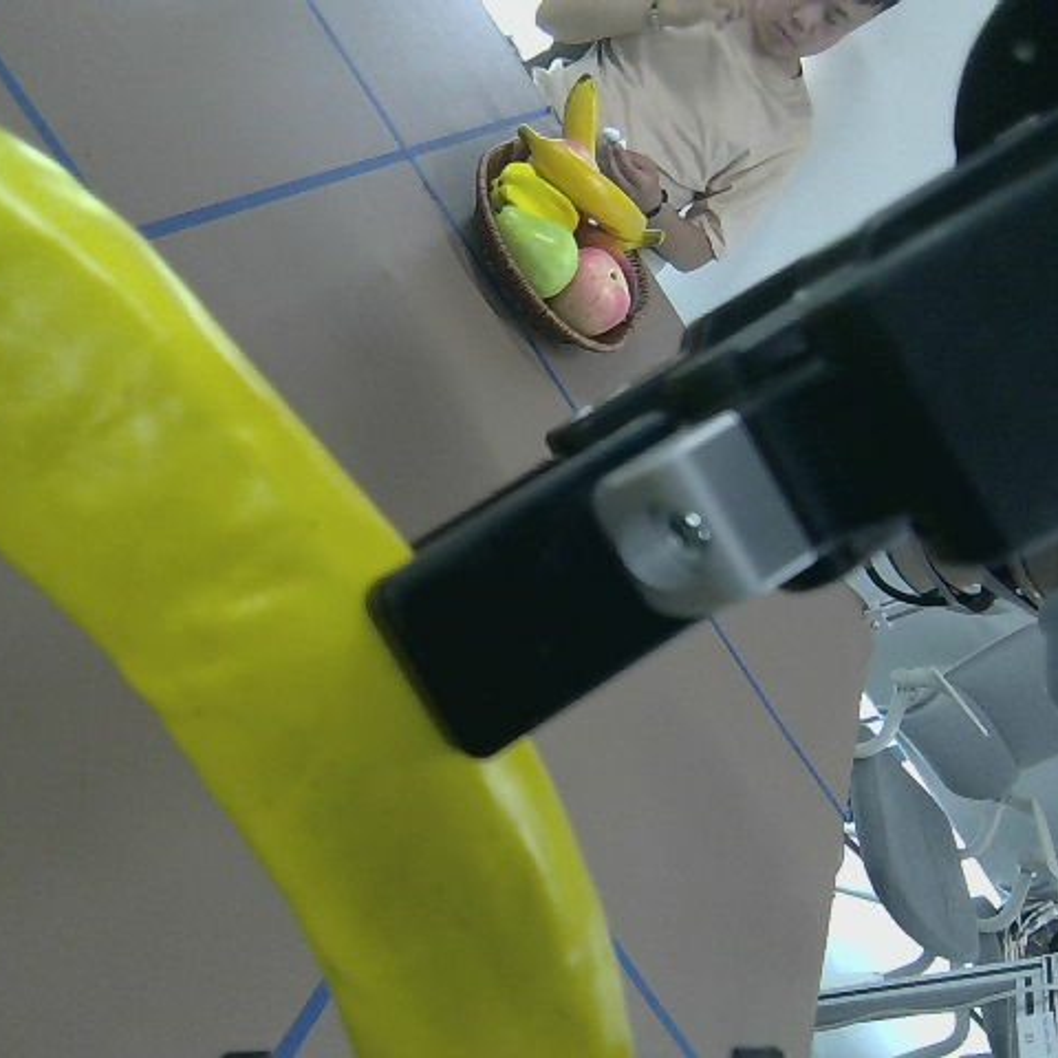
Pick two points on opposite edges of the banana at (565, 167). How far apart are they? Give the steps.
Real size ~ 15.8 cm
Endpoints: (522, 126), (640, 238)
Size in the image = sqrt((640 - 522)**2 + (238 - 126)**2) = 163 px
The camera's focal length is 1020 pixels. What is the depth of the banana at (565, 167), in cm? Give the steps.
Depth = focal length * real size / size in the image = 1020 * 15.8 / 163 = 98.9 cm
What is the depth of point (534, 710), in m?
0.12
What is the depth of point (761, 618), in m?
1.11
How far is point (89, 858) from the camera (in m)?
0.46
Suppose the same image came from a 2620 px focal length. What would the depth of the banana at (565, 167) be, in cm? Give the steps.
Depth = focal length * real size / size in the image = 2620 * 15.8 / 163 = 254.0 cm
